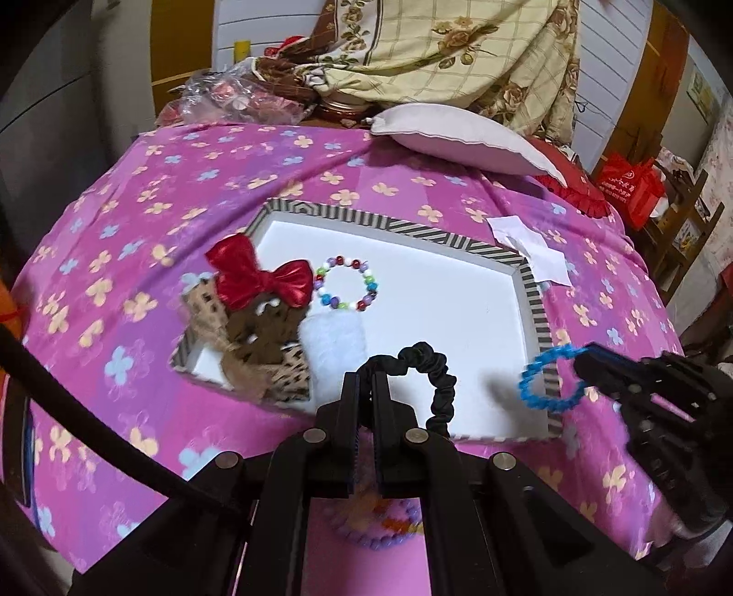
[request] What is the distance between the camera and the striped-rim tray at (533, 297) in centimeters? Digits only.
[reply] 28.8
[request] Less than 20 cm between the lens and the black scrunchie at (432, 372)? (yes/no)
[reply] Yes
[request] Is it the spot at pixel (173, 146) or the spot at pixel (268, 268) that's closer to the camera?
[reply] spot at pixel (268, 268)
